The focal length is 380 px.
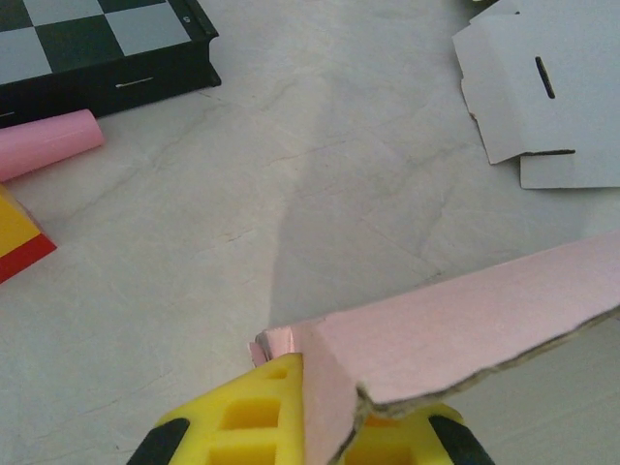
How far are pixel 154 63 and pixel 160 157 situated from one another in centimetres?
5.7

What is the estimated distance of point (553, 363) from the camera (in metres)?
0.220

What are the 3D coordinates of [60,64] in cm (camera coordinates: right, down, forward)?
(-13.7, -9.5, 21.2)

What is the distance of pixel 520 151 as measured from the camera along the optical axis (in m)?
0.268

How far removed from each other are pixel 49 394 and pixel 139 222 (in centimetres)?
9.7

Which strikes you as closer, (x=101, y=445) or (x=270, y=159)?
(x=101, y=445)

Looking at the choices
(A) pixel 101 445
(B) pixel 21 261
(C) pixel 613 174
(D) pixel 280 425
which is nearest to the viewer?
(D) pixel 280 425

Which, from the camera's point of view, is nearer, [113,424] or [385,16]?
[113,424]

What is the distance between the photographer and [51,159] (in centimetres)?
21.8

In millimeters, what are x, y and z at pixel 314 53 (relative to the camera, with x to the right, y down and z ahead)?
(8, -145, 305)

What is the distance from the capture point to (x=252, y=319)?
0.206 meters

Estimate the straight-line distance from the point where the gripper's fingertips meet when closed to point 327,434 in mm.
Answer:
35

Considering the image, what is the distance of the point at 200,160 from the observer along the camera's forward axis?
0.246m

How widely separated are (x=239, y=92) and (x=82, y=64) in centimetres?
10.0

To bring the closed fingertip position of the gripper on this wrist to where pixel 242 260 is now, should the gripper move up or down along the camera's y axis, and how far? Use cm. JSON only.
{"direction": "up", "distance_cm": 2.0}

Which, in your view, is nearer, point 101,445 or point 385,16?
point 101,445

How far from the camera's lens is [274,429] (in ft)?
0.197

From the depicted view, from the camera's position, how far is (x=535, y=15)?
31.0 cm

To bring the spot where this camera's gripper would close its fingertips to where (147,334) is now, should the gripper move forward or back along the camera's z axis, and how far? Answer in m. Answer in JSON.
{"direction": "forward", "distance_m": 0.102}

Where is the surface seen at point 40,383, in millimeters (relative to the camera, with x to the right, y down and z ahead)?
(-126, 71, 179)

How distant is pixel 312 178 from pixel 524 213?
15.1 cm

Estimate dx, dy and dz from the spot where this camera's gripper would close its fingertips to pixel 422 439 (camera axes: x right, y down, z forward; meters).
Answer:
(0.017, -0.004, -0.036)

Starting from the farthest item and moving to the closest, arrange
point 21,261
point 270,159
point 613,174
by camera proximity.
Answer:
point 613,174 > point 270,159 > point 21,261

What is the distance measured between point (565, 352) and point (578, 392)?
0.073ft

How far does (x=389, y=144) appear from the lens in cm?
27.5

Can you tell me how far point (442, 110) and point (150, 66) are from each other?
21.3 centimetres

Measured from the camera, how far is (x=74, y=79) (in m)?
0.216
